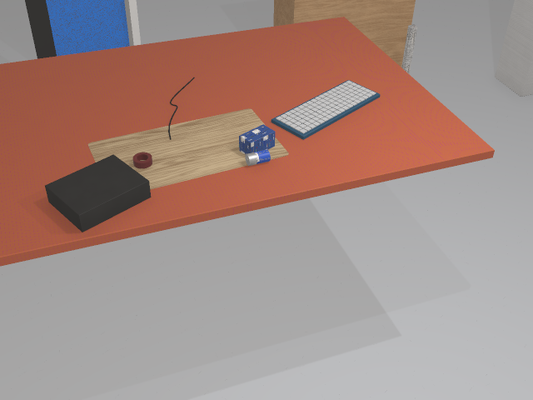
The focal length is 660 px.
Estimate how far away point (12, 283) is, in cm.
270.2
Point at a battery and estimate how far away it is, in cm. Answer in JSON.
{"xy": [257, 157], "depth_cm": 176.1}
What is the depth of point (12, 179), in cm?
171.0
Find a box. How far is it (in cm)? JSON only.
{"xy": [97, 192], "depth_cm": 158.5}
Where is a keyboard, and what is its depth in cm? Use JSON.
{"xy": [325, 109], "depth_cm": 198.4}
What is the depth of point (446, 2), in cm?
516.7
